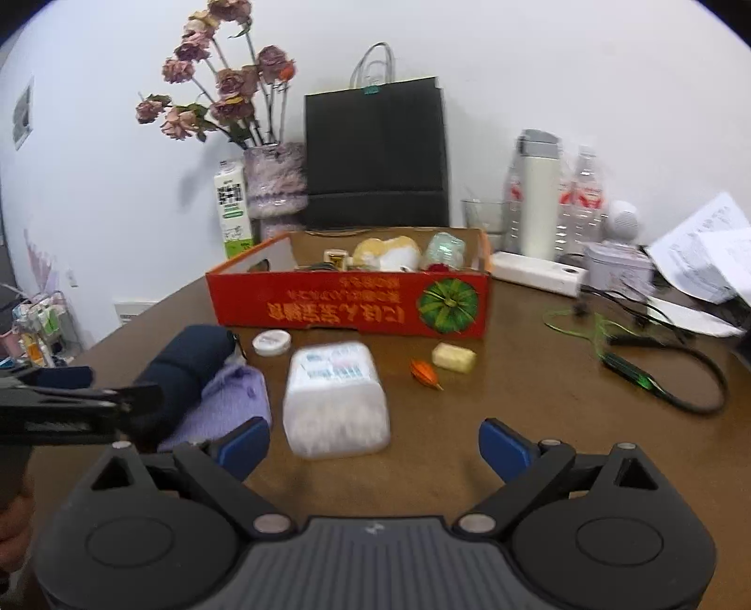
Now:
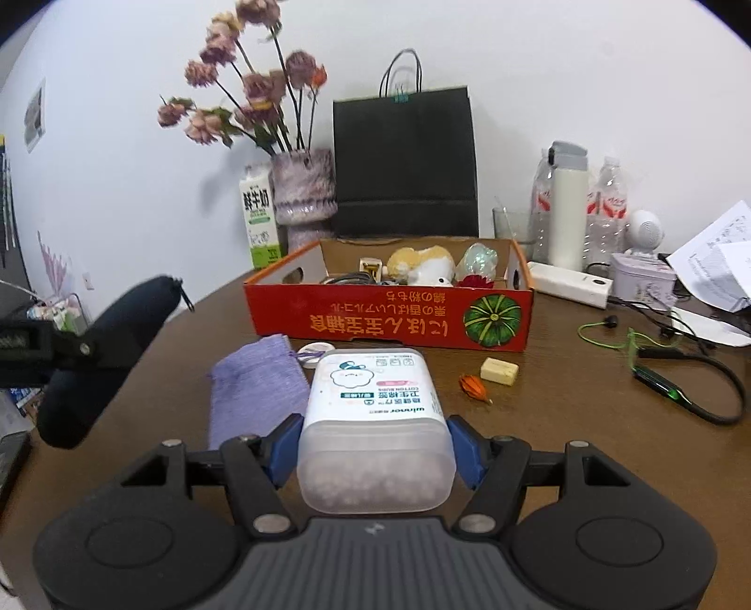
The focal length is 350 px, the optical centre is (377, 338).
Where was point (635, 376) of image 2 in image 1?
[604, 364]
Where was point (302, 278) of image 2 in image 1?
[268, 269]
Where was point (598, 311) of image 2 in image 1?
[569, 300]
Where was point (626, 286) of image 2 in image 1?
[600, 276]
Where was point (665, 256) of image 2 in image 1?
[644, 247]
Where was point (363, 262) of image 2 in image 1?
[328, 252]
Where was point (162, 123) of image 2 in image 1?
[140, 120]
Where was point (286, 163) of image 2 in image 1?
[258, 157]
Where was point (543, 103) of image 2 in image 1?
[516, 94]
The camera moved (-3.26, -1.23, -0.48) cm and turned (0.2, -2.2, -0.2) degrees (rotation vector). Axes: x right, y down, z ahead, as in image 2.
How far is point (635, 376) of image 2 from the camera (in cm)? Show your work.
In image 1: (604, 364)
Lens distortion: too large to triangulate
Depth ~ 28.1 cm
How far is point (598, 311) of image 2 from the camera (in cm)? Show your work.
In image 1: (569, 300)
Lens distortion: too large to triangulate
Depth ~ 41.9 cm
